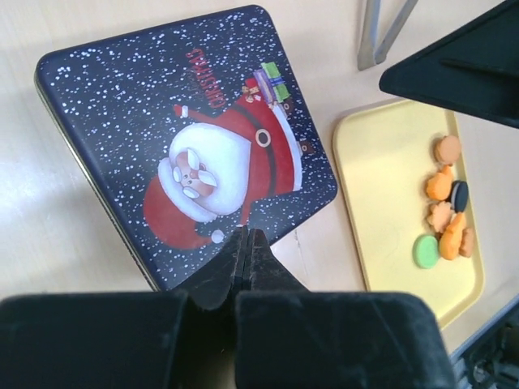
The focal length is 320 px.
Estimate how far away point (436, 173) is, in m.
0.416
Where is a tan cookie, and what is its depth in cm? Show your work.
Position in the image: (440, 216)
Edges: (435, 231), (444, 201)
Apparent size = sqrt((444 - 435)^2 + (231 - 201)^2) = 31 px
Actual size: about 4.1 cm
Distance from the camera = focal length * actual size / apparent size = 320 * 4.1 / 31 = 42.3 cm
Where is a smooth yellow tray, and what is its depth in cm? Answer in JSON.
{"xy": [383, 145], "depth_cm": 38.2}
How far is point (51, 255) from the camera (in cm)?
22.7
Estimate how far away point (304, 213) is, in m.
0.255
